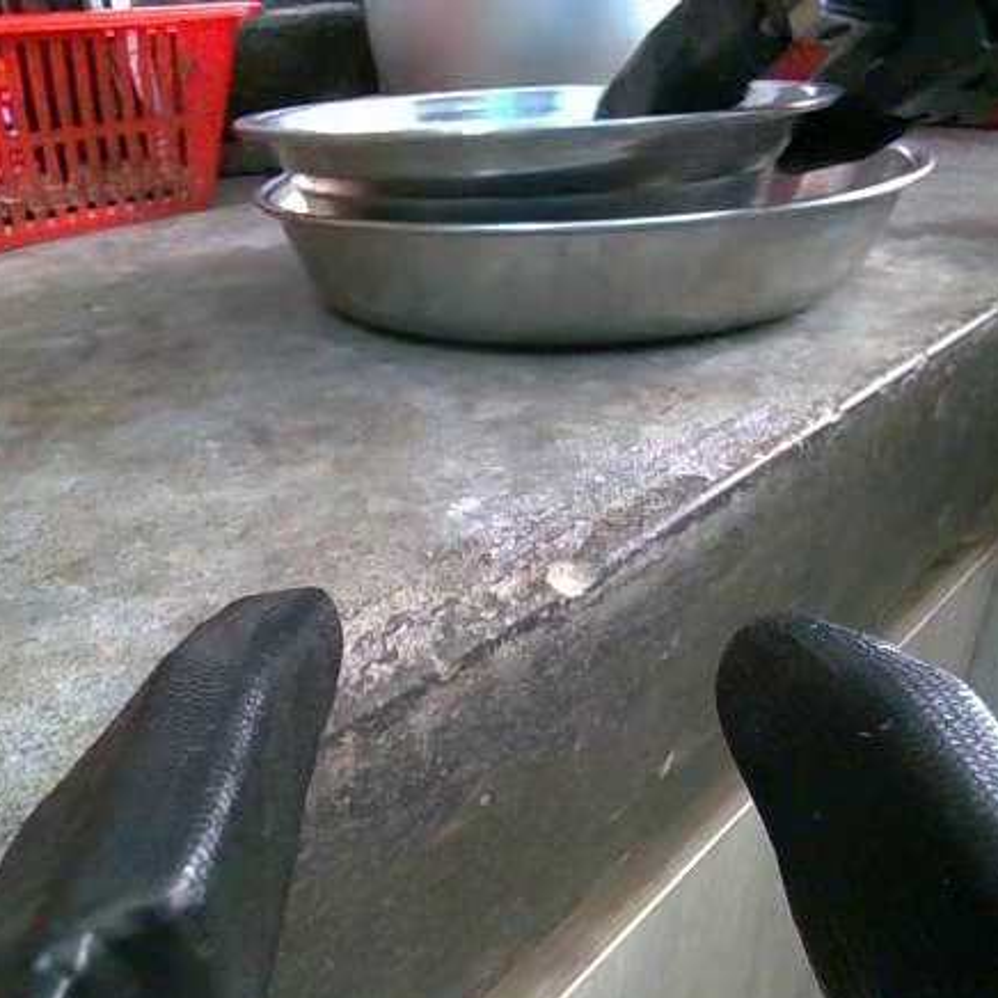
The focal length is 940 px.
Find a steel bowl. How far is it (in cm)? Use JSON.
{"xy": [628, 280], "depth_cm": 20.3}
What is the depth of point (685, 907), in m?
0.213
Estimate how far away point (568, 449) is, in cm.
17.7
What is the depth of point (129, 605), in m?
0.138
